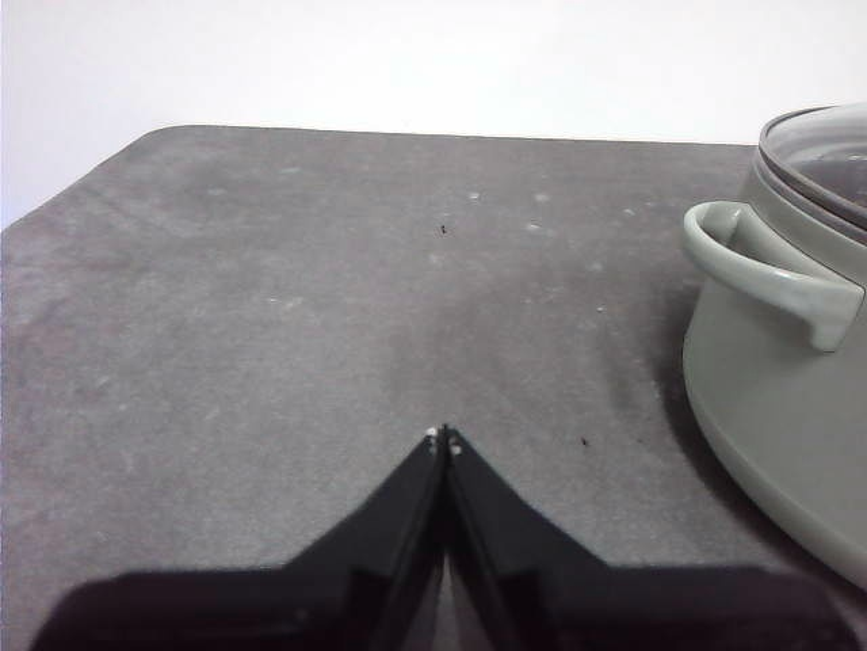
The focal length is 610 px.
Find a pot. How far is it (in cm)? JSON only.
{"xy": [772, 393], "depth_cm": 23.2}
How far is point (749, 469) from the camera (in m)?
0.248
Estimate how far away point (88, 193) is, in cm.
54.6
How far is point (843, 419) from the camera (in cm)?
20.7
